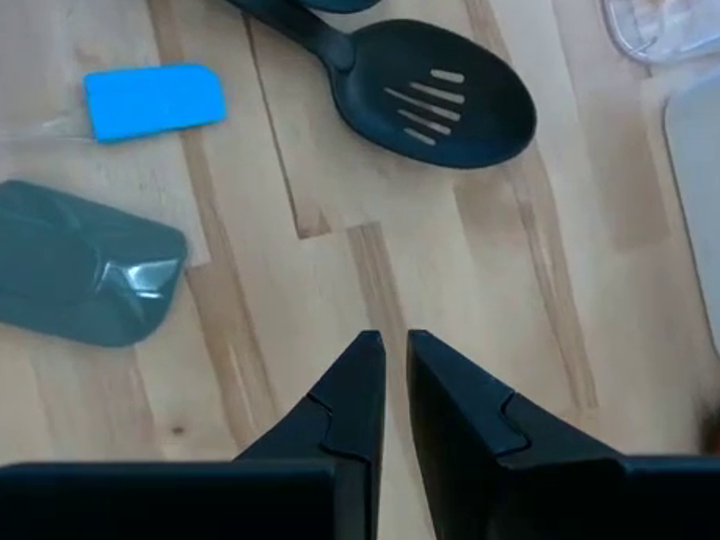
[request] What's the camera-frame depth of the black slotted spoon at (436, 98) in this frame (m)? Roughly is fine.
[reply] Approx. 0.26 meters.
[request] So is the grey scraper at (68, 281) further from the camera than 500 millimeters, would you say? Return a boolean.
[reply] False
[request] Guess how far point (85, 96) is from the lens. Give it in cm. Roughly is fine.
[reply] Approx. 23 centimeters.
